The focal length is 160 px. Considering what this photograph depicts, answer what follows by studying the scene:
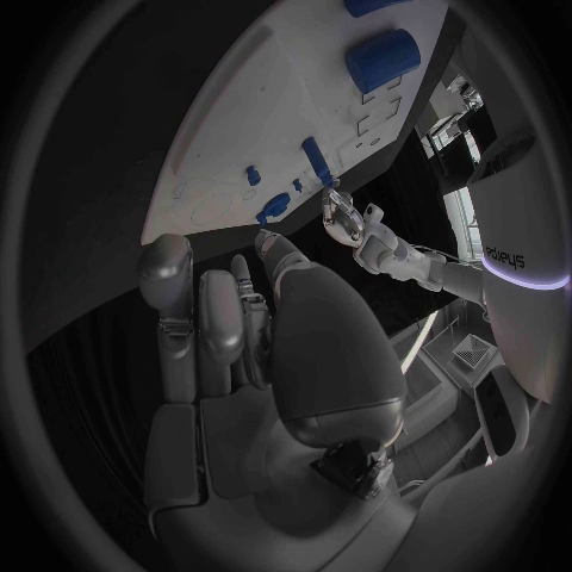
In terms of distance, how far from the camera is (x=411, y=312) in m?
1.161

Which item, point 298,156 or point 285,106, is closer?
point 285,106

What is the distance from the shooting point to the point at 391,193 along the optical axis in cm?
115.6

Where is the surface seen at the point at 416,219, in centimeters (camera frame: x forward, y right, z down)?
(114.1, 125.6, -49.4)

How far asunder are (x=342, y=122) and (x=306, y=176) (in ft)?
0.403

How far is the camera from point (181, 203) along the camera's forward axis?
0.149 metres

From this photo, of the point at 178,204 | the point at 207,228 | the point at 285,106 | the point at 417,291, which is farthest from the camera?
the point at 417,291

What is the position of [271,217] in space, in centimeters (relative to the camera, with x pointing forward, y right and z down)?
(38.3, -2.9, -13.6)

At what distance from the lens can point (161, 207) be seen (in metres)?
0.131

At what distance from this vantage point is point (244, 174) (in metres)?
0.154

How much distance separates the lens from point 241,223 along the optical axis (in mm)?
314

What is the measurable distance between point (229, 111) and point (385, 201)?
61.16 inches

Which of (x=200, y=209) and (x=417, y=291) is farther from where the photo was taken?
(x=417, y=291)

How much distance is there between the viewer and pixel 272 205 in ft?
0.962

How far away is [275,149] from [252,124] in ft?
0.163

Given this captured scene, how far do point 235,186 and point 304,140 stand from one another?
0.098m

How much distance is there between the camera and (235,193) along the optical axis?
0.204 m

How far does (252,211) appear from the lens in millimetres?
294

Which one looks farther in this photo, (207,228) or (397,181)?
(397,181)

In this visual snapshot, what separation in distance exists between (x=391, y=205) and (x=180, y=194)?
5.223 feet

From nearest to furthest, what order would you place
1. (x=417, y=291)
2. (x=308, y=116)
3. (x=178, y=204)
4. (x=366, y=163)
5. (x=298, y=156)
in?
(x=308, y=116) < (x=178, y=204) < (x=298, y=156) < (x=366, y=163) < (x=417, y=291)

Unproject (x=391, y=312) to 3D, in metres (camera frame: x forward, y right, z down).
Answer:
(1.219, 0.965, 0.195)

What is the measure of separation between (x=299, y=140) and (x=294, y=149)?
0.013 m
